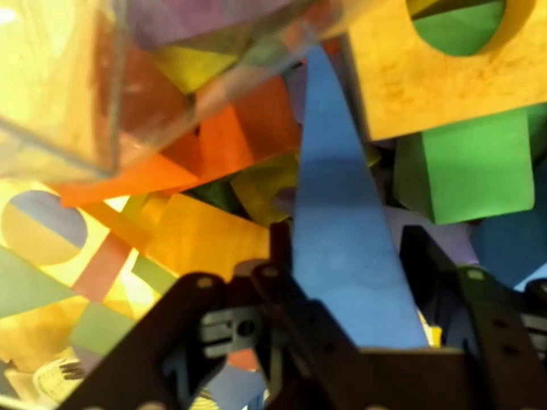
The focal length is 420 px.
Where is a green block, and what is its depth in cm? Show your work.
Position in the image: (464, 177)
Edges: (455, 123), (472, 219)
Size in pixels = √((472 - 455)² + (219 - 123)²) = 97 px
Real size ≈ 3.7 cm
Distance = focal length × real size / size in pixels = 420 × 3.7 / 97 = 16.0 cm
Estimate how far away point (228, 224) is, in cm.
21.2
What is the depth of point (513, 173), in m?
0.152
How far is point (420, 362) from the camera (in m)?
0.091
